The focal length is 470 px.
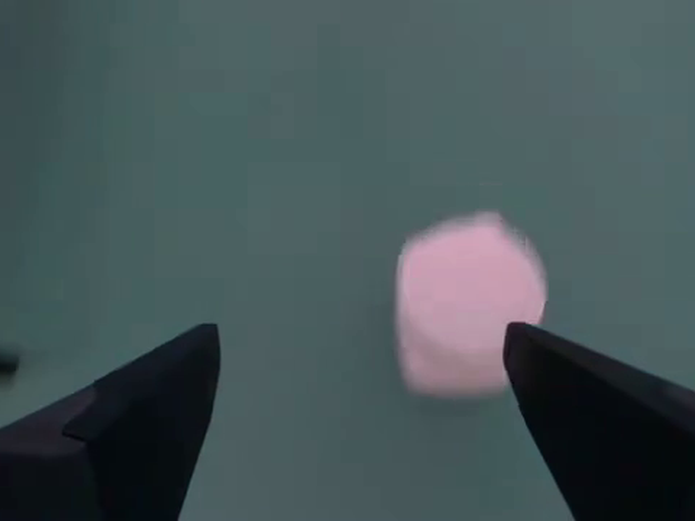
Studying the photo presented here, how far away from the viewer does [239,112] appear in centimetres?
24.9

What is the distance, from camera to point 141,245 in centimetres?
23.0

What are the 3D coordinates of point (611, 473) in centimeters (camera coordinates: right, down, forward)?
(4.2, 3.4, 7.5)

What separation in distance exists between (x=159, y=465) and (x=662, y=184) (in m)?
0.24

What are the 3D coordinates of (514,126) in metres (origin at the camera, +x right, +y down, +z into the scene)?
(0.082, -0.066, 0.236)

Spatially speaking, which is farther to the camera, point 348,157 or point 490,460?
point 348,157

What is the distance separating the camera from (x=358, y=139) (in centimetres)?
24.0

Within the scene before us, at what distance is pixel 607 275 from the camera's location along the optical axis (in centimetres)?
21.3

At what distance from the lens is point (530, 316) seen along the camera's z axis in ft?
0.40

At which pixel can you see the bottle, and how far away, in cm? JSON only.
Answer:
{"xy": [469, 322], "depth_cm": 12.4}

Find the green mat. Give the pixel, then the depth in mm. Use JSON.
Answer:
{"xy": [288, 145], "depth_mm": 241}

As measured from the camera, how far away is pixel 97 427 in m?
0.06

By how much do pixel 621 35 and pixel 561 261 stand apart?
0.420 feet

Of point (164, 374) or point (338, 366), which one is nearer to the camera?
point (164, 374)

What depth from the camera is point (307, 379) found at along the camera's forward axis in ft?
0.68

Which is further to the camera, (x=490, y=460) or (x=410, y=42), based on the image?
(x=410, y=42)

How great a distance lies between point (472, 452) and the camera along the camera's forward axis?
7.68 inches

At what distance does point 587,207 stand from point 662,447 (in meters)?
0.18

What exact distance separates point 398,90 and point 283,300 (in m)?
0.12
